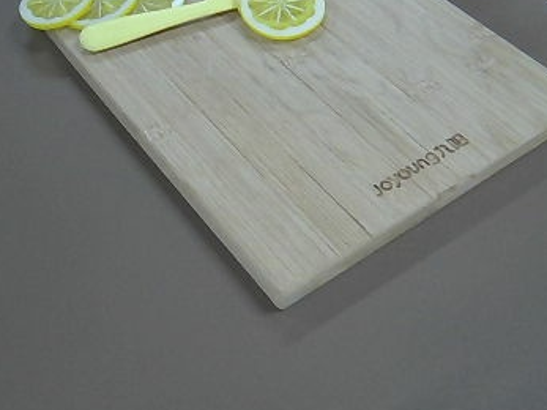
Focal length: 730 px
Query: Camera-to-spot at pixel (106, 191) range, in millimeters?
Result: Depth: 454 mm.
Query: How far into the scene is the spot at pixel (393, 333), counting from the camera, in millimeters?
Result: 390 mm, roughly.
Query: what is distance between the spot at pixel (76, 396) and the spot at pixel (472, 163)
In millimeters, please.
Result: roughly 260 mm
Query: Tell me the distance from the viewpoint to the spot at pixel (205, 167). In millimeters, please.
Result: Maybe 441 mm.
Query: Are the camera and the spot at pixel (76, 396) separated by more than 150 mm? (Y/N)
Result: Y
Query: Compared with the spot at pixel (14, 404), is the spot at pixel (472, 163) closer to the camera? (Y/N)
Result: N
Query: Give the 3D distance separating the spot at pixel (205, 167) and the spot at pixel (393, 333). In millimeters, please.
Result: Estimated: 148 mm.
